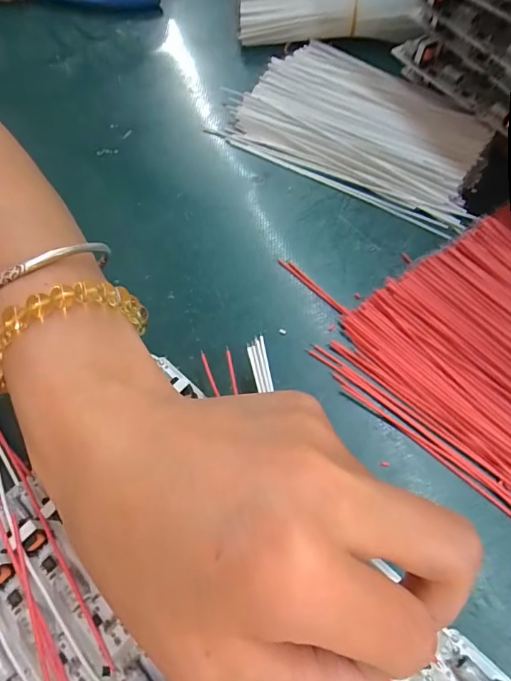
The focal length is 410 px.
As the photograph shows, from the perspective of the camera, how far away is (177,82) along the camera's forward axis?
0.897 ft

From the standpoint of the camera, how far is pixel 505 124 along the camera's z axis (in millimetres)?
220

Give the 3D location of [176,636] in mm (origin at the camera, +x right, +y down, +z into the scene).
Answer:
(-19, 70, 96)

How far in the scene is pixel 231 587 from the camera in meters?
0.086

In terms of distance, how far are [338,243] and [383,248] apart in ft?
0.075

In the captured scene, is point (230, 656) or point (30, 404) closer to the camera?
point (230, 656)

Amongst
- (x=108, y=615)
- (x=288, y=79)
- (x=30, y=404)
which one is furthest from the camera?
(x=288, y=79)

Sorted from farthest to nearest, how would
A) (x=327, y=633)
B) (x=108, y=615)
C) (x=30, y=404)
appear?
(x=108, y=615)
(x=30, y=404)
(x=327, y=633)

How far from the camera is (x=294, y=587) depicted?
8.2cm

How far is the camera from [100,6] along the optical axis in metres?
0.311

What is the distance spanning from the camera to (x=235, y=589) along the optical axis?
0.086 meters

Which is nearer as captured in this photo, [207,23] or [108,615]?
[108,615]

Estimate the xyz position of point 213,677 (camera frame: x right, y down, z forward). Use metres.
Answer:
(-0.010, 0.082, 0.100)

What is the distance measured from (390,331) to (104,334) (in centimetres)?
12.2

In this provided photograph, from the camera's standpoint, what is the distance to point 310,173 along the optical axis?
0.236 metres

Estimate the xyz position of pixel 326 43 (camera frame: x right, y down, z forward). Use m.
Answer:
(0.048, -0.201, 0.277)

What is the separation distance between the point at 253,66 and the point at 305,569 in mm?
296

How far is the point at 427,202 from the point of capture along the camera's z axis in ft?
0.712

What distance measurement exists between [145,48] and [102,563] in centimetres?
33.6

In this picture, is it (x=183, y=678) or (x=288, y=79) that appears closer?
(x=183, y=678)

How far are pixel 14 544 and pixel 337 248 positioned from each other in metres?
0.189

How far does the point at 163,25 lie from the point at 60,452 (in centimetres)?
32.4

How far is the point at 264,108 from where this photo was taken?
0.814 feet
